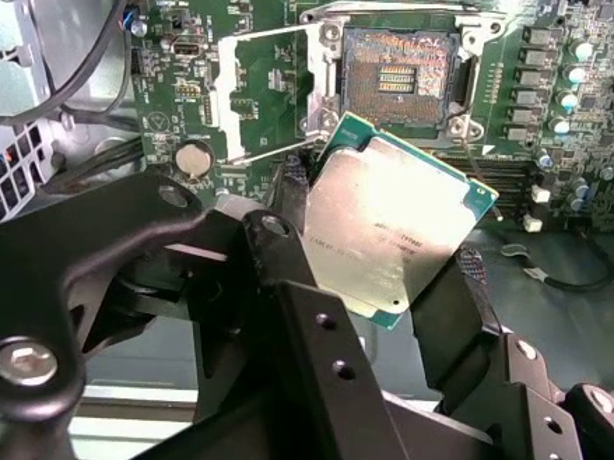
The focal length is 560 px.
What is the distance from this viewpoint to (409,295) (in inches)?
5.98

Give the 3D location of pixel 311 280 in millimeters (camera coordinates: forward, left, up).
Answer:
(102, -1, -9)

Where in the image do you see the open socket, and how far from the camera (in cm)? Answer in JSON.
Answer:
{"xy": [397, 63], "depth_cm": 29.1}

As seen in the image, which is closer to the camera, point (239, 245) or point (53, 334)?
point (53, 334)

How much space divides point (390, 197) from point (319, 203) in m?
0.018

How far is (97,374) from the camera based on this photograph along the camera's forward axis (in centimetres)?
23.0

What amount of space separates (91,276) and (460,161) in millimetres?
268

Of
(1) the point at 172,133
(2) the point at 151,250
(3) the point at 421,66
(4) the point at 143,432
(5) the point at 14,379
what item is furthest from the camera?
(1) the point at 172,133

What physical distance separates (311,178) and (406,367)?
135 mm

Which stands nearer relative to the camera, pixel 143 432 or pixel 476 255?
pixel 476 255

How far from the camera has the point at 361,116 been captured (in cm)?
30.9

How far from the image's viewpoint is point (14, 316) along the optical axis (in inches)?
2.75

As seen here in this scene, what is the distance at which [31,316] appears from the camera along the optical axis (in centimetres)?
7.1

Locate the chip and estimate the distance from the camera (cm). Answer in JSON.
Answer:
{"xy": [397, 231], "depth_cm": 14.4}

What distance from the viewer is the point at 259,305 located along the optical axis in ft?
0.313

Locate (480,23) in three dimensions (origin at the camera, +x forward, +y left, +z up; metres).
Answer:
(0.279, -0.087, 0.104)

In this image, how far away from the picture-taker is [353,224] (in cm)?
14.4

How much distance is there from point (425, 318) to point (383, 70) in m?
0.184

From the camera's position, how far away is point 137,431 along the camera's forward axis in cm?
23.5
